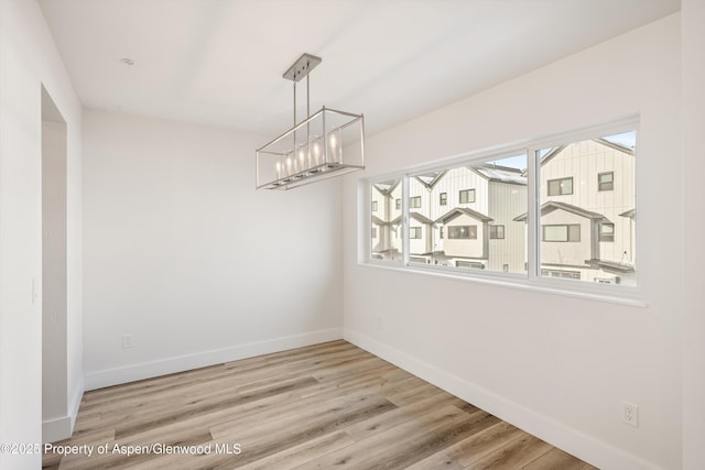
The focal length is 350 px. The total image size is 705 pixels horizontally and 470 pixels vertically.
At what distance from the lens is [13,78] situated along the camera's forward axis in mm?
1436

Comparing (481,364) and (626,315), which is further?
(481,364)

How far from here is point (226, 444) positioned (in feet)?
7.88

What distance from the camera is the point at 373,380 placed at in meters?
3.42

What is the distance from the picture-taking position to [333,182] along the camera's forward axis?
4645 millimetres

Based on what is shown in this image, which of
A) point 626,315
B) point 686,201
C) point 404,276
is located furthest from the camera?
point 404,276

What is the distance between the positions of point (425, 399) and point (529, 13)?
2.85m

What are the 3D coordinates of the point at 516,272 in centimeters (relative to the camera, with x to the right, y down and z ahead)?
(131, 30, 281)

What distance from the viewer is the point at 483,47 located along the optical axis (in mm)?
2150

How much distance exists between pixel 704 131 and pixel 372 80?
1.89 metres

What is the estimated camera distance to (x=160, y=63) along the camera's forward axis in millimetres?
2342

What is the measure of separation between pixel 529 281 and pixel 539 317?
11.8 inches

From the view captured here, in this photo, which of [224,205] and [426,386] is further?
[224,205]

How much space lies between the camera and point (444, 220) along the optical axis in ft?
11.6

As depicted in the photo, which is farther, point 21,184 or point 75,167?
point 75,167

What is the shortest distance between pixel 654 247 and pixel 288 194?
3.45 meters

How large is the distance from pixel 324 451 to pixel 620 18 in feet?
10.1

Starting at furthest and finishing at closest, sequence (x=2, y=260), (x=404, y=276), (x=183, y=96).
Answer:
(x=404, y=276), (x=183, y=96), (x=2, y=260)

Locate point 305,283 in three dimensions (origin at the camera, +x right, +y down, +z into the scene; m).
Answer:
(-0.59, 0.61, 4.43)

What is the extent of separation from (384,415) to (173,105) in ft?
10.5

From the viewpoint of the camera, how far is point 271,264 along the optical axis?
4.20 m

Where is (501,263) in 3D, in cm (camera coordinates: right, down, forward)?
(125, 24, 293)

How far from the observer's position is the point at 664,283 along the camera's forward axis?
6.21 ft
